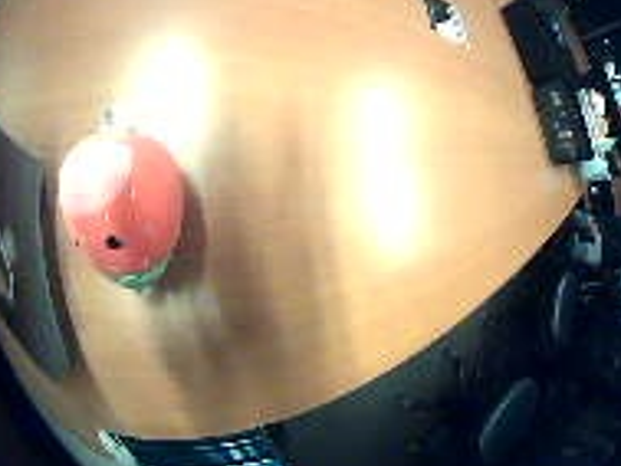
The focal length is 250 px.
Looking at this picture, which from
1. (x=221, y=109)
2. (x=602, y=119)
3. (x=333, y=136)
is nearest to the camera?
(x=221, y=109)

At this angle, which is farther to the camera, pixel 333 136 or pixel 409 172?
pixel 409 172

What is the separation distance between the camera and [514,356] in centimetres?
159.1

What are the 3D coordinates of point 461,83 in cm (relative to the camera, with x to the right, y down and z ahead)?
(32.8, -33.6, 41.0)

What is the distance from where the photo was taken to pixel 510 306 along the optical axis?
5.148ft

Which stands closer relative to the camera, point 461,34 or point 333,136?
point 333,136

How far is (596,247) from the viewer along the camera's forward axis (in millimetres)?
1030

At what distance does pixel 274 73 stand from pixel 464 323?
170.8 cm

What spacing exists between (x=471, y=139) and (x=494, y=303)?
1645 millimetres

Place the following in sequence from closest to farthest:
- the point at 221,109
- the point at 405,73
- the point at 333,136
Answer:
the point at 221,109
the point at 333,136
the point at 405,73

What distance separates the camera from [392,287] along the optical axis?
1.147 feet

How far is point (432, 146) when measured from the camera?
1.233ft

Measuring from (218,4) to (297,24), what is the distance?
122 millimetres

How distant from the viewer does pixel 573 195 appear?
0.681 m

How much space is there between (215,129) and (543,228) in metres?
0.863

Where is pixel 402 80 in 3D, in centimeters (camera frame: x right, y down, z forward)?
(14.8, -26.6, 35.3)

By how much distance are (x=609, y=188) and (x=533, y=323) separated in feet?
6.836

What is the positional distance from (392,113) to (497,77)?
1.638ft

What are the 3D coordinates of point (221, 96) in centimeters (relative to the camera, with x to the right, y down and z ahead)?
(-11.7, -15.0, 27.1)

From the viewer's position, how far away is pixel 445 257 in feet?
1.259

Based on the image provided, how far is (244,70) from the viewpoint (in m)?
0.276

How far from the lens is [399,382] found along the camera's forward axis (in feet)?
4.045

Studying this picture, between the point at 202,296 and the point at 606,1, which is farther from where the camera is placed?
the point at 606,1
